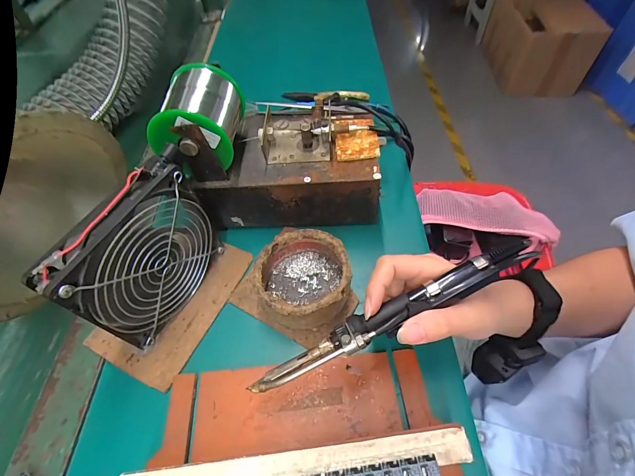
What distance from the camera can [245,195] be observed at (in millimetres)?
309

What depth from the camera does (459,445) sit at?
0.646 ft

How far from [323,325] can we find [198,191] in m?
0.171

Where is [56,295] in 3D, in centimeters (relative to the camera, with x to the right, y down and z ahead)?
(-15.6, 3.4, 19.2)

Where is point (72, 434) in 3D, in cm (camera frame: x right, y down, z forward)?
(-19.3, 15.5, 25.3)

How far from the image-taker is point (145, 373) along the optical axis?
27.4 cm

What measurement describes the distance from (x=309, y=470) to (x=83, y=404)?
0.201 m

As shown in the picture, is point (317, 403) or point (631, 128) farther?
point (631, 128)

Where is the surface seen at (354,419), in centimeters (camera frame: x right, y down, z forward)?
(2.7, 13.5, 23.8)

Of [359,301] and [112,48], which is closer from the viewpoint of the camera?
[359,301]

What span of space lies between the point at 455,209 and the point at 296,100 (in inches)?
13.91

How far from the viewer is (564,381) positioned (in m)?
0.282

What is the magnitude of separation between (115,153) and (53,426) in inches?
9.37

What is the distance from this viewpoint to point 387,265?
0.227 m

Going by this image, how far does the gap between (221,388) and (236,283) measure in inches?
3.85

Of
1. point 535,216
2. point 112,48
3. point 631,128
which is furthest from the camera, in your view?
point 631,128

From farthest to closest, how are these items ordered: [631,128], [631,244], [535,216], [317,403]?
1. [631,128]
2. [535,216]
3. [631,244]
4. [317,403]

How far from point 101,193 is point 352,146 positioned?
10.32 inches

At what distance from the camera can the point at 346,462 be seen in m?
0.196

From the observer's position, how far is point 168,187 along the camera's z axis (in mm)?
243

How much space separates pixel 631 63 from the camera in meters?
1.486

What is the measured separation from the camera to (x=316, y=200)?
0.314 m

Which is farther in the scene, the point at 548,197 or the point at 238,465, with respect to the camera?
the point at 548,197
